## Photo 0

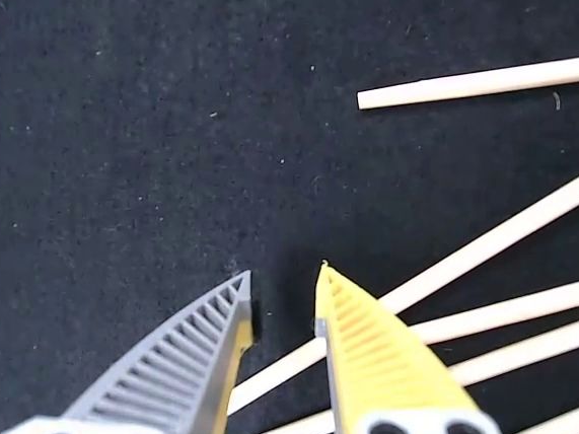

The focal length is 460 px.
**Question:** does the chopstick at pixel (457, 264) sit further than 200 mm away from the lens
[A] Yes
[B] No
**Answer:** B

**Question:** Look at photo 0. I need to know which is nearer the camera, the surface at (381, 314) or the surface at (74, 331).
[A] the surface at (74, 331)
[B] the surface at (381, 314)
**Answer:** B

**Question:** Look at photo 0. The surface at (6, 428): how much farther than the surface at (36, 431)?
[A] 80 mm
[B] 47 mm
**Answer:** A

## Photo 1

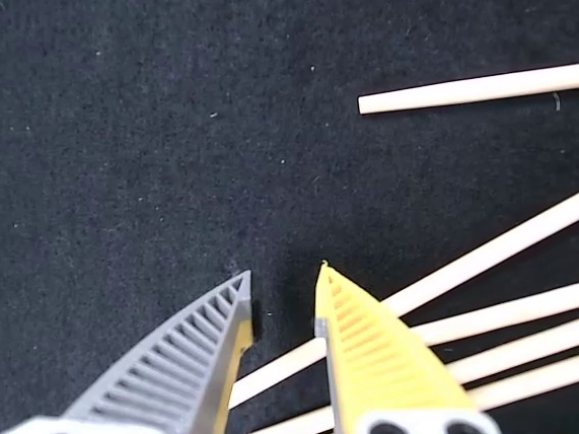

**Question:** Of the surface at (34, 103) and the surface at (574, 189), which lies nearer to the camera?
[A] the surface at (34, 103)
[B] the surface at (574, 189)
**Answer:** B

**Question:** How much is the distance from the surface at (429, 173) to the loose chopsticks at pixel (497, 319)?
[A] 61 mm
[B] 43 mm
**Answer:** B

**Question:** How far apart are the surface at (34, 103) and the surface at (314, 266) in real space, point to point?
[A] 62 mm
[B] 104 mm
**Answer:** B

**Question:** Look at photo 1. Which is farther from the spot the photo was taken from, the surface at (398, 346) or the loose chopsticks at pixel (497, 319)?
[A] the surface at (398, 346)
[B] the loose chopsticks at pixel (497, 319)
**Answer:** B

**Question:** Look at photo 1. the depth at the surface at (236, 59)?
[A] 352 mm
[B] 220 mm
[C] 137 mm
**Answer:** C

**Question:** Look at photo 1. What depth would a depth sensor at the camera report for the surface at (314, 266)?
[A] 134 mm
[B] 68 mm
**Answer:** A

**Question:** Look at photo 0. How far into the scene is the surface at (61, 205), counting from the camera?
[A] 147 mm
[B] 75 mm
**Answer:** A

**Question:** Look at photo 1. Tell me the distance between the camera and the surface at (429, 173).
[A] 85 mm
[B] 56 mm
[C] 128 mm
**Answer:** C

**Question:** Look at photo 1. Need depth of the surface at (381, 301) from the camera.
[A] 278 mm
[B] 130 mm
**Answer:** B

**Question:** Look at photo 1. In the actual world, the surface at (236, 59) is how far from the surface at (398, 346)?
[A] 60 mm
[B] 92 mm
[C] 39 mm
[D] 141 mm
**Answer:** B

